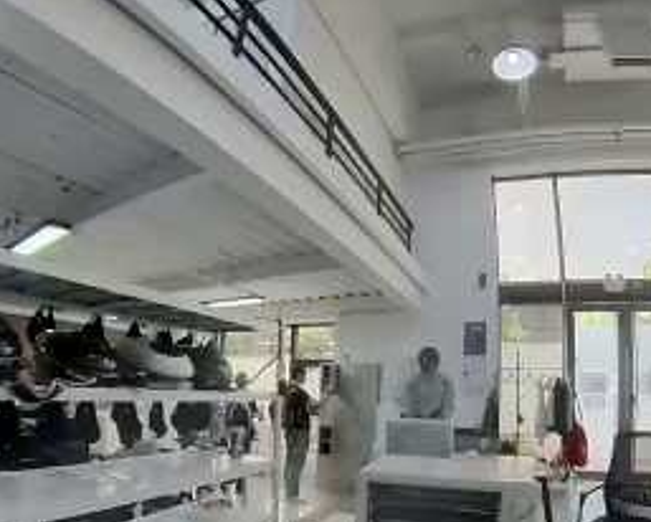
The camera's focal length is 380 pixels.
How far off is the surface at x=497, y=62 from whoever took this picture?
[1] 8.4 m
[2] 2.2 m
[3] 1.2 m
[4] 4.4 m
[4] 4.4 m

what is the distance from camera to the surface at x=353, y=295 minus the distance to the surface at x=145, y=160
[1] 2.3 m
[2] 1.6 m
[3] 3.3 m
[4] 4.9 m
[3] 3.3 m

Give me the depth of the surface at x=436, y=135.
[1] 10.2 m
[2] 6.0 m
[2] 6.0 m

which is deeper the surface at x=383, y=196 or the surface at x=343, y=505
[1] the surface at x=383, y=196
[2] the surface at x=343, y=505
[1] the surface at x=383, y=196

